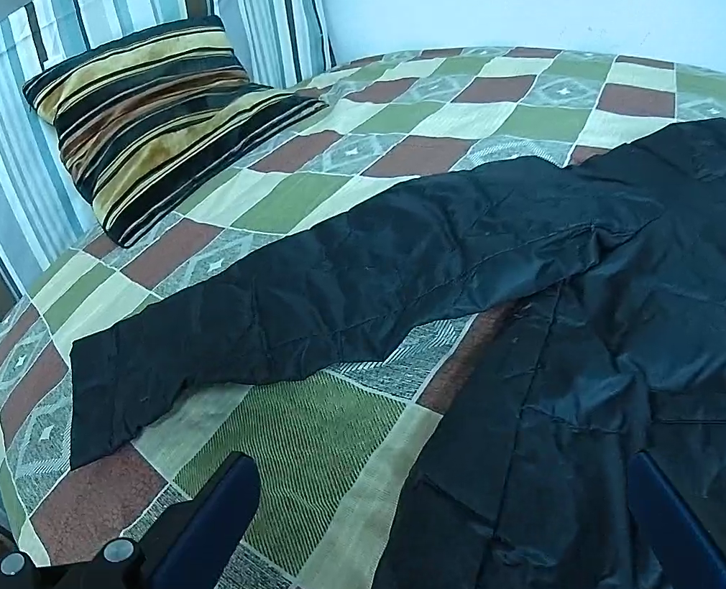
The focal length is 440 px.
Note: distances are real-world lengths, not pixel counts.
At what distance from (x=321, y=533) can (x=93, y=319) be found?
34.2 cm

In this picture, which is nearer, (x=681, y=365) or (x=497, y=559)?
(x=497, y=559)

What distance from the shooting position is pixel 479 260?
24.7 centimetres

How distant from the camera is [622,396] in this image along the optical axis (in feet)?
0.505

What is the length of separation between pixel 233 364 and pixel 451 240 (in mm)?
150

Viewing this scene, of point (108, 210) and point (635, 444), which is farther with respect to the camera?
point (108, 210)

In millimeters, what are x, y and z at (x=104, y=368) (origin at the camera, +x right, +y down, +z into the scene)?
(-194, 49, 286)

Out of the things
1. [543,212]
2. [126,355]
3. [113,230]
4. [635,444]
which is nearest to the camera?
[635,444]

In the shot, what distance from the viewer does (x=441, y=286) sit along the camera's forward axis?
0.813 ft

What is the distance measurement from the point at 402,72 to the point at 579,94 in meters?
0.348

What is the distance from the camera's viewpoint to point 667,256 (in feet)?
0.688

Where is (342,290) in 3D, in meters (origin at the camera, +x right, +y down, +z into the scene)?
(-0.013, -0.003, 0.276)

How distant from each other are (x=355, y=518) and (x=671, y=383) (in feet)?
0.490

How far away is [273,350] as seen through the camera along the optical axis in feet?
0.822

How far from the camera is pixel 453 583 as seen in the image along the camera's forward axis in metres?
0.113

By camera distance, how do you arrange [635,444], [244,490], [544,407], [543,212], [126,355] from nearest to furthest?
[244,490]
[635,444]
[544,407]
[543,212]
[126,355]

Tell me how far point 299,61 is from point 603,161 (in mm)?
842

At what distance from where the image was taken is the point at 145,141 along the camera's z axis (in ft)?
1.804

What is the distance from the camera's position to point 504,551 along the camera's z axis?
119 mm

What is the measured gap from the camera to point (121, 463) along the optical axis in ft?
0.778

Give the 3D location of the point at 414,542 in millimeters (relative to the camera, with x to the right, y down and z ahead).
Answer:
(14, 81, 128)

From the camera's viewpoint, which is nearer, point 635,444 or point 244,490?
point 244,490

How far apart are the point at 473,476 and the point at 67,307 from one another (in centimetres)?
48.8
